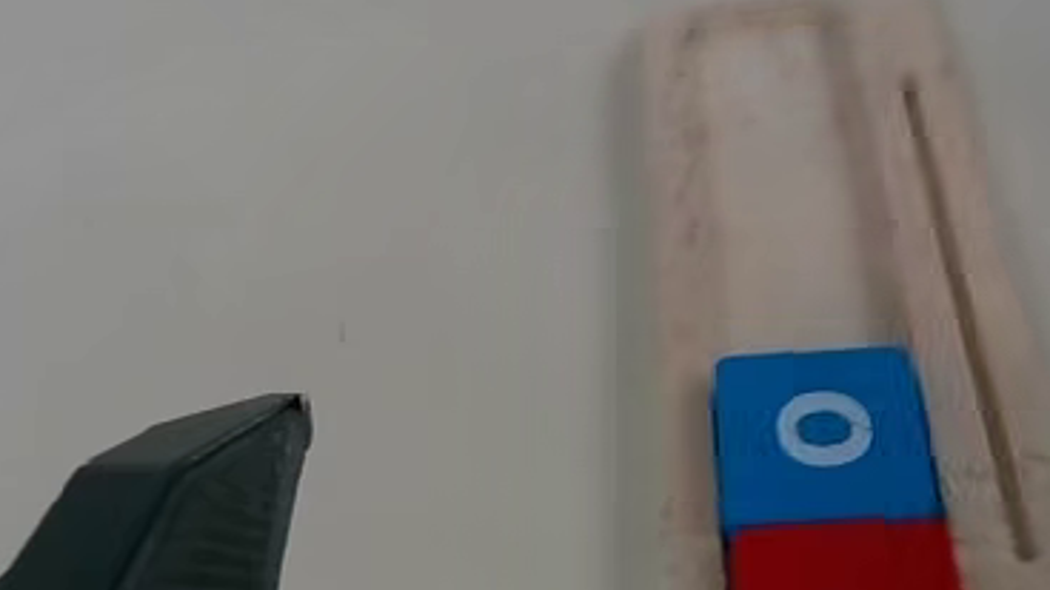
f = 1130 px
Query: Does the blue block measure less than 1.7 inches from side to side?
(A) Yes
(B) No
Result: (A)
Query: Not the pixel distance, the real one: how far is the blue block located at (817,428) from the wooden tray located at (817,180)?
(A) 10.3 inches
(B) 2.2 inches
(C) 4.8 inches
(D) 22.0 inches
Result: (B)
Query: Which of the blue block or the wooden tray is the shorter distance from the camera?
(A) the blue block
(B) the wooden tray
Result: (A)
